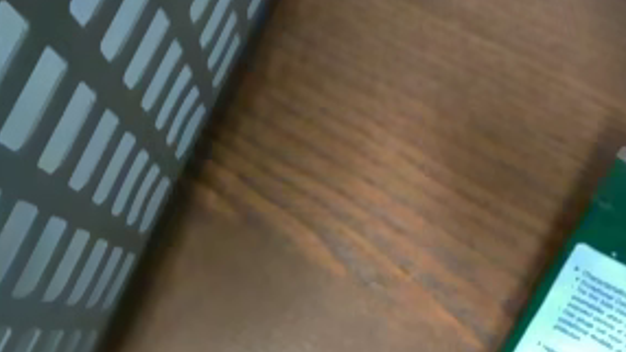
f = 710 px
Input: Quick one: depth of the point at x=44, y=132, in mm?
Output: 204 millimeters
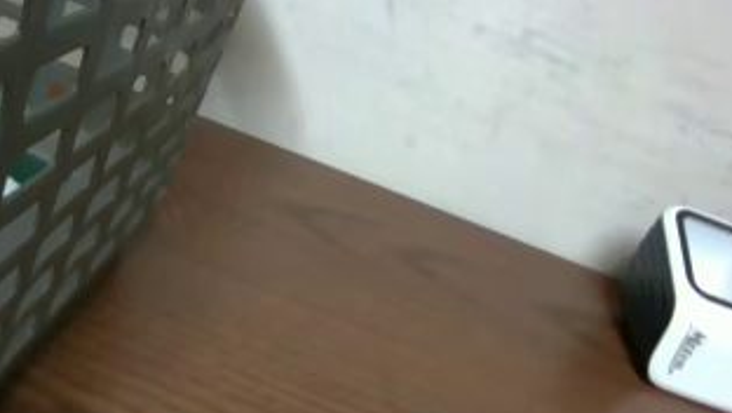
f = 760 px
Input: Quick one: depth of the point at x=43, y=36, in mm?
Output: 175 millimeters
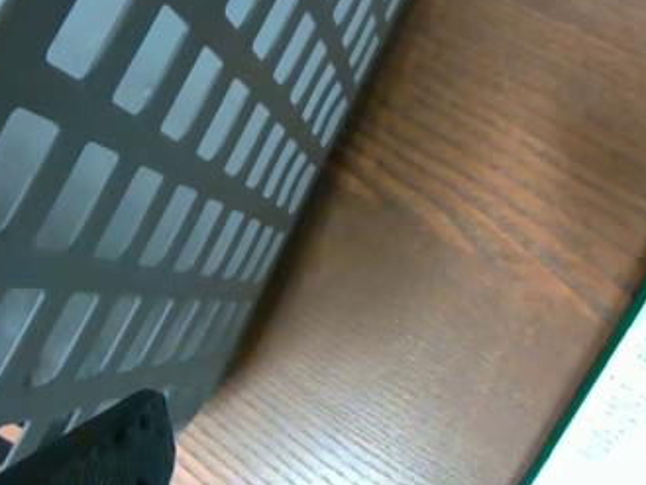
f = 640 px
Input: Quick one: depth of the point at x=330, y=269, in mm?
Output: 358 millimeters
